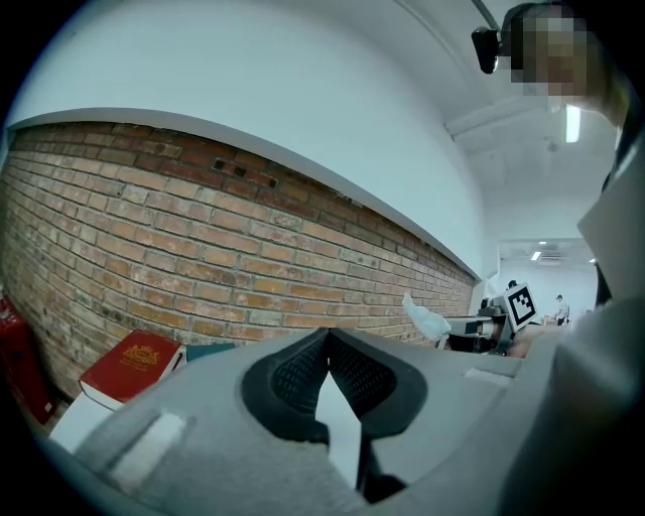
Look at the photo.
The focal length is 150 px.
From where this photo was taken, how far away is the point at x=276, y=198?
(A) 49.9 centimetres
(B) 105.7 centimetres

(A)

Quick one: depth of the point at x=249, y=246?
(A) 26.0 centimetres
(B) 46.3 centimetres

(B)

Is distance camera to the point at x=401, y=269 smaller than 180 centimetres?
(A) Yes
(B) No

(A)

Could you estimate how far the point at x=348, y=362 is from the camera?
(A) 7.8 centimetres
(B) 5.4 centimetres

(A)

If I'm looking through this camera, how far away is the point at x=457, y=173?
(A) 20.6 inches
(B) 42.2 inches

(B)

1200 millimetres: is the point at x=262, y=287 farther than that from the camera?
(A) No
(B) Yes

(A)

